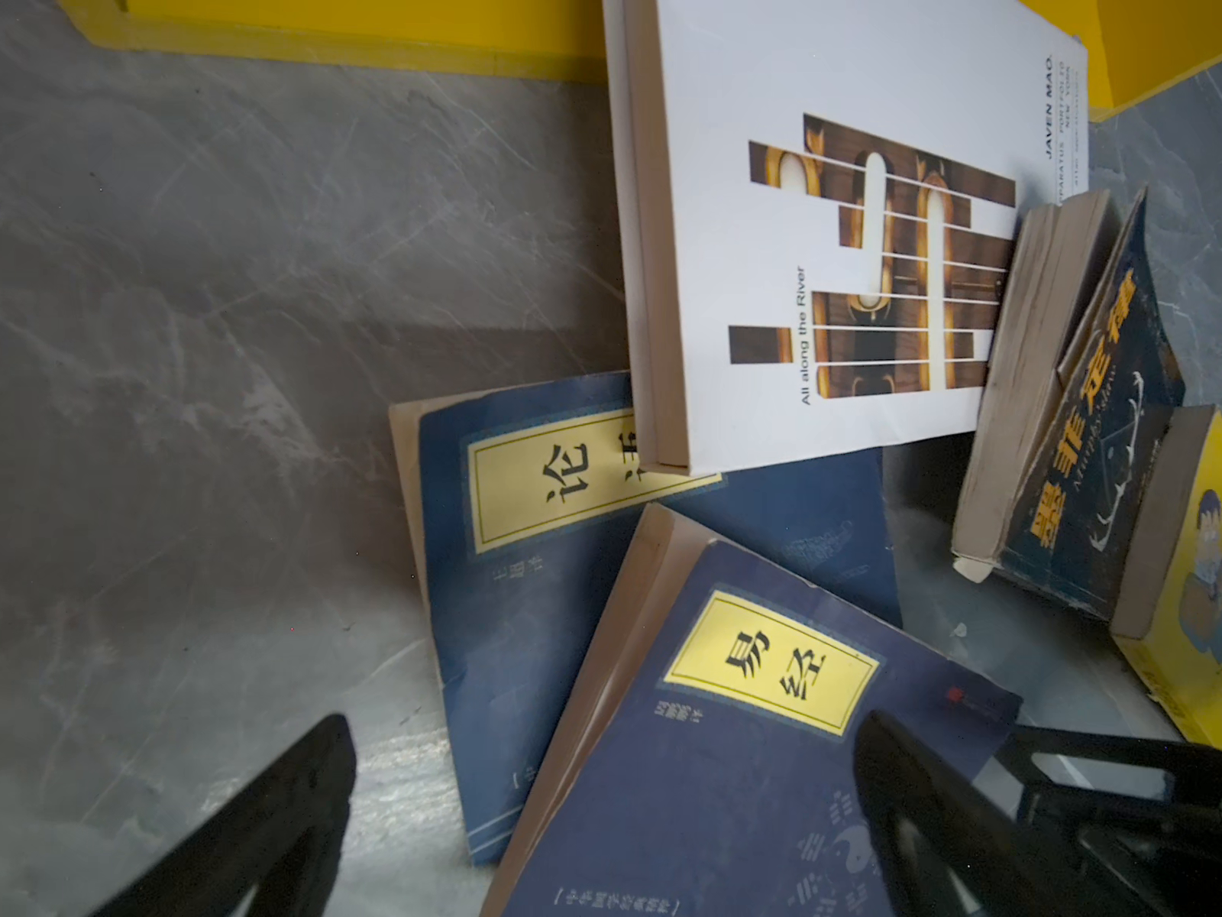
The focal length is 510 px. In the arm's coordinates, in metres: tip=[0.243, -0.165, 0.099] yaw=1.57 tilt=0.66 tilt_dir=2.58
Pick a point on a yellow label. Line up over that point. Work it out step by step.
Yellow label: at (773, 664)
Going straight down, the gripper lands at: (518, 650)
Gap right in the picture ~ 0.086 m
Gap up in the picture ~ -0.011 m
Picture right, in the arm's axes = (cos(yaw), sin(yaw)) = (cos(1.57), sin(1.57)) = (0.001, 1.000)
Picture up, in the arm's axes = (-sin(yaw), cos(yaw)) = (-1.000, 0.001)
Move = gap right * picture right + gap up * picture up = 0.086 * (0.001, 1.000) + (-0.011) * (-1.000, 0.001) = (0.011, 0.086) m
New position = tip + move = (0.243, -0.165) + (0.011, 0.086) = (0.254, -0.079) m
Distance to move = sqrt(0.011**2 + 0.086**2) = 0.087 m
Lined up before the move (within 0.02 m)? 0.087 >= 0.02, so no
